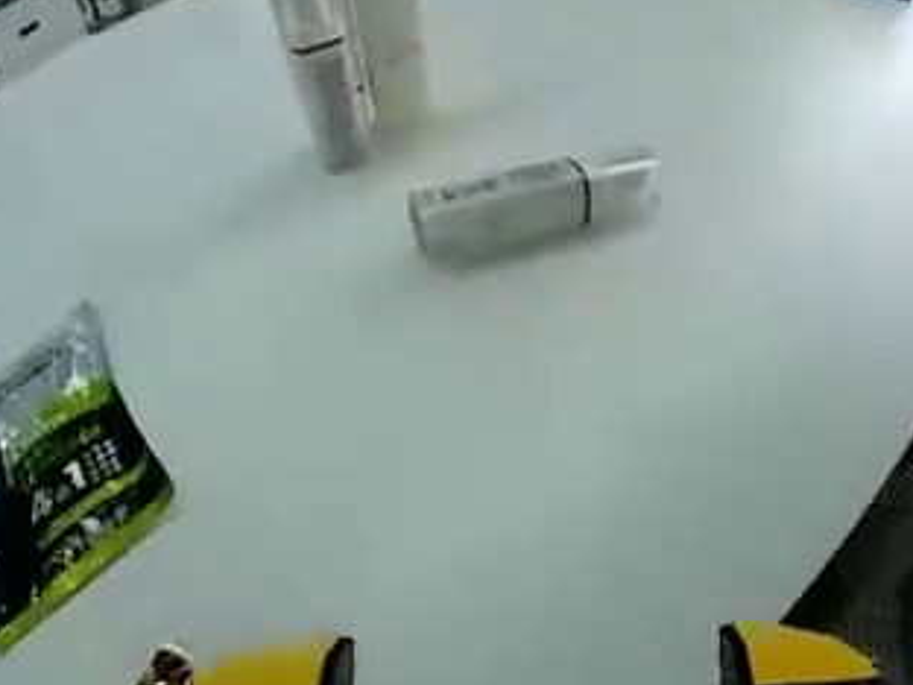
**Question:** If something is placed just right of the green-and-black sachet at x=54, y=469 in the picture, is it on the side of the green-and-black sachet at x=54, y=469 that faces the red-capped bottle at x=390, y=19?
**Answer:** yes

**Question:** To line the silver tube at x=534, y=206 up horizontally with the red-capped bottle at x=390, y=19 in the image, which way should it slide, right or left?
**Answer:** left

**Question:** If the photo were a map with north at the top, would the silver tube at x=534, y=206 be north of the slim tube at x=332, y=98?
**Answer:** no

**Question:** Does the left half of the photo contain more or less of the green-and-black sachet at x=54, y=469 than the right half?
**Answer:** more

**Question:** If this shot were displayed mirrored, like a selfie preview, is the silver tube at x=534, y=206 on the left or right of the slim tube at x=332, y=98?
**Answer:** left

